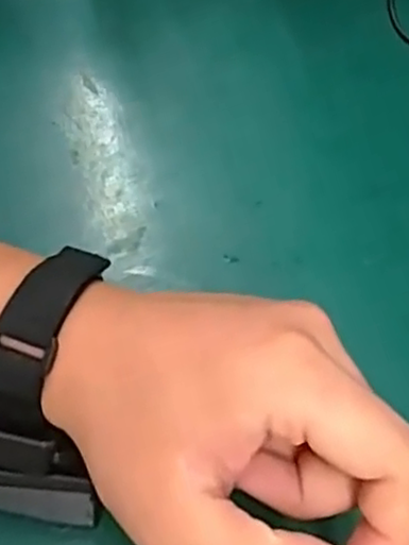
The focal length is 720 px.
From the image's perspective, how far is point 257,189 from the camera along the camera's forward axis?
0.387 metres

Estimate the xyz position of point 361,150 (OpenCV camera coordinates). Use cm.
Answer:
(8.8, -6.9, 39.9)

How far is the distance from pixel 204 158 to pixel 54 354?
167mm

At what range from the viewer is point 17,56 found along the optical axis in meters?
0.433

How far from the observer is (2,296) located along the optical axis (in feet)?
0.905

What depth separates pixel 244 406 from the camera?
23.4cm

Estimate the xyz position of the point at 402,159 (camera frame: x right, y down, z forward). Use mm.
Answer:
(109, -63, 395)

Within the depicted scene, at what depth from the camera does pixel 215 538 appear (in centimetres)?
23.2

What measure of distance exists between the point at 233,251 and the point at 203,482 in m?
0.149

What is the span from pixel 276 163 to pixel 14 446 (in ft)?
0.651

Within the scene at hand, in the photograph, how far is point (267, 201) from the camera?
0.384 metres

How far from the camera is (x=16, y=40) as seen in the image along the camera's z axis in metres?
0.439

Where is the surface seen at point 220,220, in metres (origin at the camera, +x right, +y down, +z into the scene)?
(0.008, -0.028, 0.376)

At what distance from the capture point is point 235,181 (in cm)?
38.9

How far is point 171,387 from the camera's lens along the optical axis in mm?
243

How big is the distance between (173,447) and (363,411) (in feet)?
0.198

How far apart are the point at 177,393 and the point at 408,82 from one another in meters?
0.266
